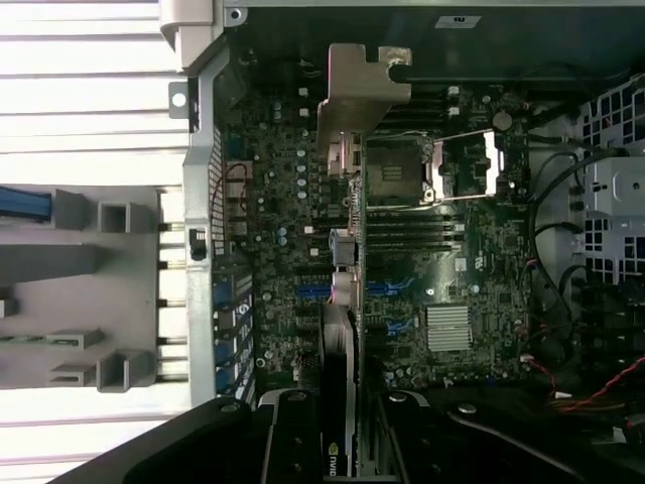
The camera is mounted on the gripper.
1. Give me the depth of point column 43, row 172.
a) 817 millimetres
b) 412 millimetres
b) 412 millimetres
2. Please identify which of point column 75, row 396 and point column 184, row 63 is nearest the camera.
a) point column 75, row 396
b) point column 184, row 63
b) point column 184, row 63
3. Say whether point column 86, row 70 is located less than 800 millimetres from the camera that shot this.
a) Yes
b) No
a) Yes
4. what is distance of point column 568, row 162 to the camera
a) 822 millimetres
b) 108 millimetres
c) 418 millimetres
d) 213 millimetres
c) 418 millimetres
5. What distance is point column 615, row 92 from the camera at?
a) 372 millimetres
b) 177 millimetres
a) 372 millimetres
